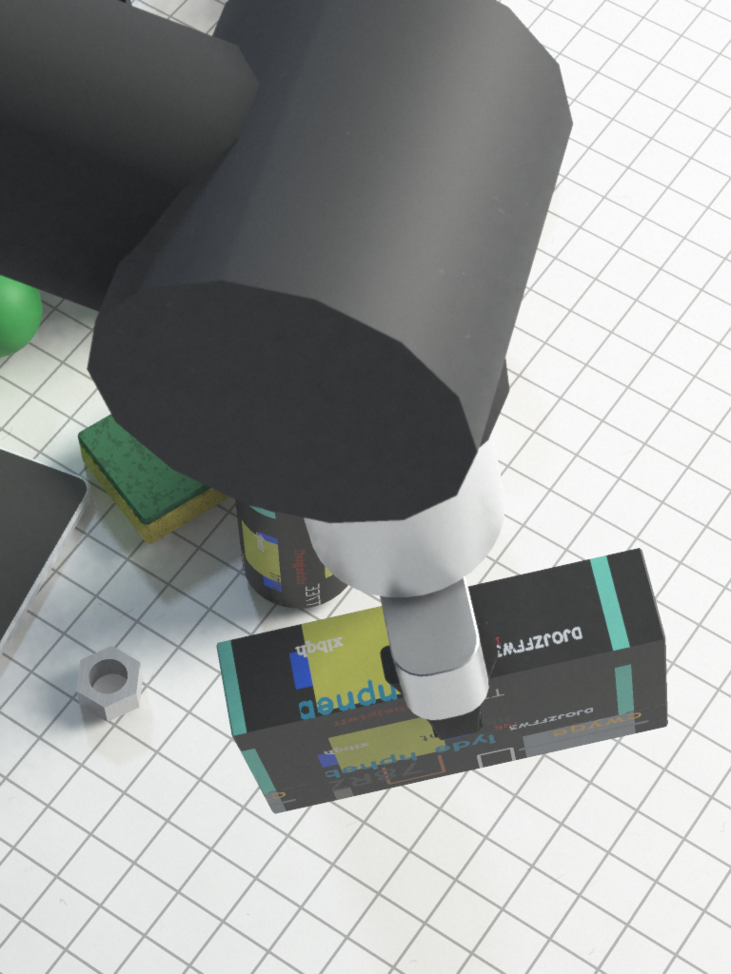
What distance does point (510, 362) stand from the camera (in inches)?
53.51

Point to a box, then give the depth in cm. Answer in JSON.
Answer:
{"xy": [536, 702], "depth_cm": 86.0}

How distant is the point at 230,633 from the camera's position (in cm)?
126.5

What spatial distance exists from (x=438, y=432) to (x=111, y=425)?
2.330ft

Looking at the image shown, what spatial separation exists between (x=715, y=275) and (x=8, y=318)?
42.0cm

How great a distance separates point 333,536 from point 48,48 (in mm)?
195

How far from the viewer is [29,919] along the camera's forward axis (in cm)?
117.9

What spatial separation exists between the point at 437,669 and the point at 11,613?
56.2cm

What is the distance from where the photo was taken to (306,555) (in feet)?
3.999

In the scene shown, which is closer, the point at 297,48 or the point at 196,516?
the point at 297,48

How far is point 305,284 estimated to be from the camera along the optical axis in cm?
58.2

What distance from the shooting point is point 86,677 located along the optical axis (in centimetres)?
123.3

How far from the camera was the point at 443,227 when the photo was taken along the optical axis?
606 millimetres

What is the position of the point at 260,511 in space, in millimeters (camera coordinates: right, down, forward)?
(-54, 12, 1190)

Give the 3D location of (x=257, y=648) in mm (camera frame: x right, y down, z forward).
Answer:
(-39, 59, 846)

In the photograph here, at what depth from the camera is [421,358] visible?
59.0 centimetres

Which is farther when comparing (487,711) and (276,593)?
(276,593)

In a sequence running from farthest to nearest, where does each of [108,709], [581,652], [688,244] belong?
[688,244] → [108,709] → [581,652]
